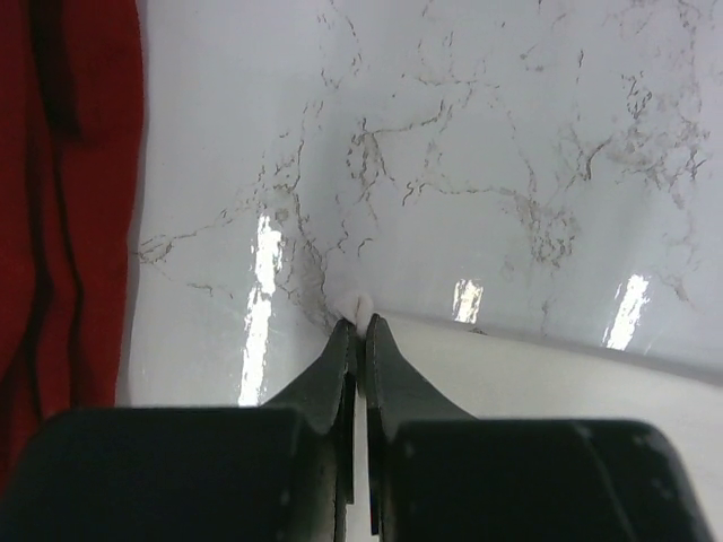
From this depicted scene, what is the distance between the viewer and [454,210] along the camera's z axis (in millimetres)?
143

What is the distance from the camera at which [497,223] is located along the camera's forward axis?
0.14 m

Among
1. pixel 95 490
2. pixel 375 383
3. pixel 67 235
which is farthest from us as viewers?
pixel 67 235

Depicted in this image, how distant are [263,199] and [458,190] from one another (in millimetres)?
62

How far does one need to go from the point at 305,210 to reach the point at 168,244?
45 millimetres

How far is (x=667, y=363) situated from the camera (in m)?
0.16

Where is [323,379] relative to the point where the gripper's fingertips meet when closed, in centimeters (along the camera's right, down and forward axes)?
(-0.7, 0.4, -5.8)

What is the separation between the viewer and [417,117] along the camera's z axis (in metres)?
0.14

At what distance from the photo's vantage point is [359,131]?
5.31 inches

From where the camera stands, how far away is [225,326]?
5.91 inches

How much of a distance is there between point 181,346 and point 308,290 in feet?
0.16

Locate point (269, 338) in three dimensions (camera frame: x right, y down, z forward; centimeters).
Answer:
(-3.4, 2.3, 15.2)

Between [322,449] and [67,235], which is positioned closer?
[322,449]

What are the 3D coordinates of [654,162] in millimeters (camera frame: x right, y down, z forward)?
(93, -36, 142)

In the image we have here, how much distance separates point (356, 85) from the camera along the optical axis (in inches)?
5.17

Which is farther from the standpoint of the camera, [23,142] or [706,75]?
[706,75]

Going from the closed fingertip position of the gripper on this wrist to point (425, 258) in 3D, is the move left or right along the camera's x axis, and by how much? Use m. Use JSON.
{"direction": "right", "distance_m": 0.021}

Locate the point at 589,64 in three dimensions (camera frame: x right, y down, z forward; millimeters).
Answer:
(67, -63, 133)

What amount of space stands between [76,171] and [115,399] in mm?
82

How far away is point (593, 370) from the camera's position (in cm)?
16.2

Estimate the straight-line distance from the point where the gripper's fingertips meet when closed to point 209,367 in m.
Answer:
0.06

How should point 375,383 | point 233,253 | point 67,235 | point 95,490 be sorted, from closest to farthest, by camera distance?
point 95,490, point 375,383, point 67,235, point 233,253

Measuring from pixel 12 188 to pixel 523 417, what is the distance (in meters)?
0.17

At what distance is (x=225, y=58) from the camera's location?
0.13m

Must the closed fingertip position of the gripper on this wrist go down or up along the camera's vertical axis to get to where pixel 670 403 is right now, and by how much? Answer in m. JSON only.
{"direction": "down", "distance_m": 0.032}

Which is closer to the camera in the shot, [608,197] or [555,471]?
[555,471]

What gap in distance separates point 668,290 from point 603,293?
24mm
